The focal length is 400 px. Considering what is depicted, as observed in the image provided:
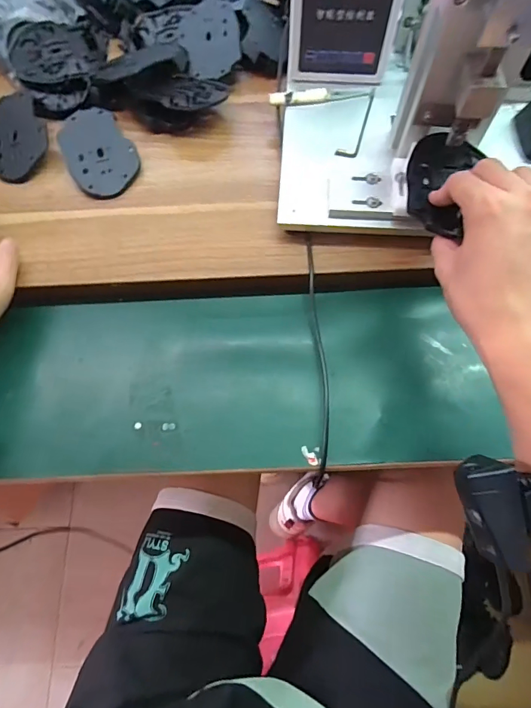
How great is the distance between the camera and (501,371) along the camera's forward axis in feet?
0.864

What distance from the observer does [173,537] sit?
1.486 ft

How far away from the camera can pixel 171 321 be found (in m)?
0.404

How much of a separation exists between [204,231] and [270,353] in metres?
0.147

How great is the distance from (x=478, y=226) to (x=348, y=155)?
0.659ft

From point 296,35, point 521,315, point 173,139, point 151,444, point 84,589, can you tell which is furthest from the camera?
point 84,589

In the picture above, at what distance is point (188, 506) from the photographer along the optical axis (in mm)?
469

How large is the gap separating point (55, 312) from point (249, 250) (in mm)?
208

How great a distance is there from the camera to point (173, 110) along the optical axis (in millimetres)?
449

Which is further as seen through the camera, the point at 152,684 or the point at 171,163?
the point at 171,163

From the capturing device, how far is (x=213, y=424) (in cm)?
37.3

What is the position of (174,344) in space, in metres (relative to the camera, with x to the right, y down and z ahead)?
(-0.090, -0.010, 0.398)

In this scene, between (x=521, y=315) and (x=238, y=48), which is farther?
(x=238, y=48)

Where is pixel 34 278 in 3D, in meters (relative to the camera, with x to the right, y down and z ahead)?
(-0.229, -0.075, 0.399)

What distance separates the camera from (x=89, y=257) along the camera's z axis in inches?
16.17

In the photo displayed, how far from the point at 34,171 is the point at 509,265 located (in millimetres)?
478

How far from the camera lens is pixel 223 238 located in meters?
0.417

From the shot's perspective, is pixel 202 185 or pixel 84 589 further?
pixel 84 589

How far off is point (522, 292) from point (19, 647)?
123.9cm

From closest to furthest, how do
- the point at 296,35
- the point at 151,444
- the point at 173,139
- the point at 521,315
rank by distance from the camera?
the point at 521,315, the point at 151,444, the point at 296,35, the point at 173,139

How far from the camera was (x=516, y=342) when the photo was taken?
253mm

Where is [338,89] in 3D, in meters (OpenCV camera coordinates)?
(0.084, -0.303, 0.462)

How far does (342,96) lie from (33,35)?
0.372 m
